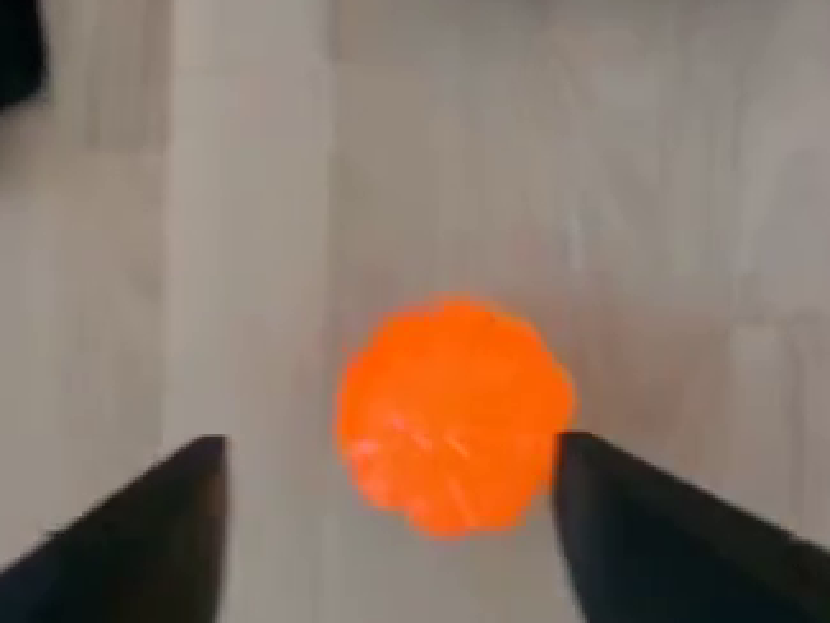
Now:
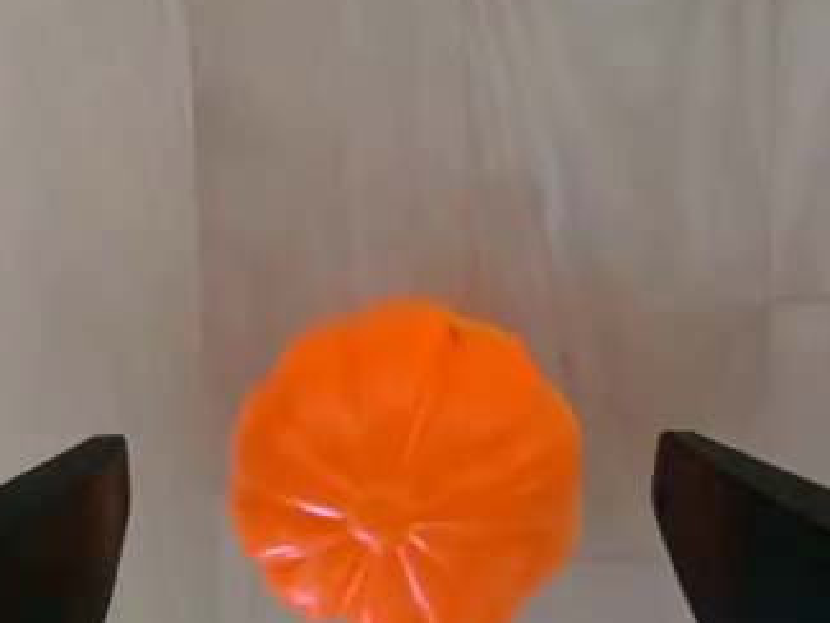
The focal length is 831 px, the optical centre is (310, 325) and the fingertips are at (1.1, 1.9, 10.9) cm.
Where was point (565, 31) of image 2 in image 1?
[593, 132]
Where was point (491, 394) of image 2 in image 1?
[513, 356]
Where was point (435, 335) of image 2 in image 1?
[478, 319]
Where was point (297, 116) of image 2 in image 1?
[405, 181]
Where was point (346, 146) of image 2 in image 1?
[437, 204]
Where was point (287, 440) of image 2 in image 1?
[375, 380]
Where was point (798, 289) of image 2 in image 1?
[751, 315]
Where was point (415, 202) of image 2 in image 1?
[481, 243]
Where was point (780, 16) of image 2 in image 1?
[741, 124]
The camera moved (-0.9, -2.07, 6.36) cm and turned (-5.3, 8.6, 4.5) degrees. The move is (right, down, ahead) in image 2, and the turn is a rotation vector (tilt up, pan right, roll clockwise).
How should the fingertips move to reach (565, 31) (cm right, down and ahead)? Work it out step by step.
In image 1: (593, 132)
Lens distortion: small
Without the rotation = (593, 132) rotated by (5.3, -8.6, -4.5) degrees = (447, 41)
Disparity in x = 447 − 565 = -118 px
Pixels from centre = 447 − 310 = 137 px
Depth = (focal length × move right − pixels from centre × move ahead) / disparity = (831 × (-0.9) − 137 × 6.36) / (-118) = (-747.9 − 871.32) / (-118) = -1619.22 / (-118) = 13.7 cm
Right of the camera = (x − centre x) × depth / focal length = (565 − 310) × 13.7 / 831 = 4.2 cm
Down from the camera = (y − centre y) × depth / focal length = (31 − 325) × 13.7 / 831 = -4.8 cm
From the fingertips = (right, down, depth) − fingertips = (4.2, -4.8, 13.7) − (1.1, 1.9, 10.9) = (3.1, -6.7, 2.8) cm
Is that point where the fingertips would close? no
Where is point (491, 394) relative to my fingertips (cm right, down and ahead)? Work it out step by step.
In image 1: (513, 356)
Lens distortion: small
Without the rotation = (513, 356) rotated by (5.3, -8.6, -4.5) degrees = (384, 268)
Disparity in y = 268 − 394 = -126 px
Pixels from centre = 268 − 325 = -57 px
Depth = (focal length × move down − pixels from centre × move ahead) / disparity = (831 × (-2.07) − (-57) × 6.36) / (-126) = (-1720.17 − (-362.52)) / (-126) = -1357.65 / (-126) = 10.8 cm
Right of the camera = (x − centre x) × depth / focal length = (491 − 310) × 10.8 / 831 = 2.4 cm
Down from the camera = (y − centre y) × depth / focal length = (394 − 325) × 10.8 / 831 = 0.9 cm
From the fingertips = (right, down, depth) − fingertips = (2.4, 0.9, 10.8) − (1.1, 1.9, 10.9) = (1.3, -1.0, -0.1) cm
Is that point where the fingertips would close? yes
